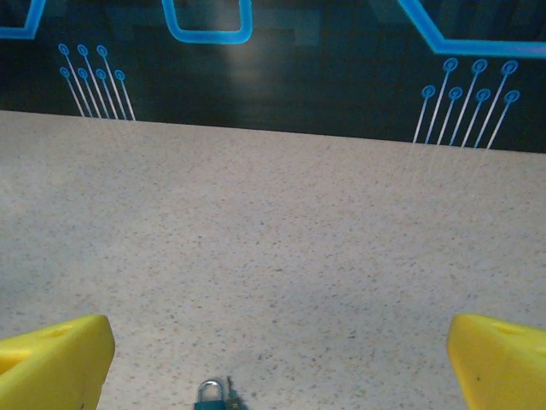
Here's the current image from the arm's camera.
I want to know how far the spot at pixel (152, 196) is from the camera.
0.467 meters

Need depth of the spot at pixel (279, 100) from the camera.
0.541 meters

How far does the camera sit from the spot at pixel (399, 173)?
0.484 meters

Looking at this photo, is the spot at pixel (371, 307) or the spot at pixel (527, 236) farther from where the picture was taken?
the spot at pixel (527, 236)

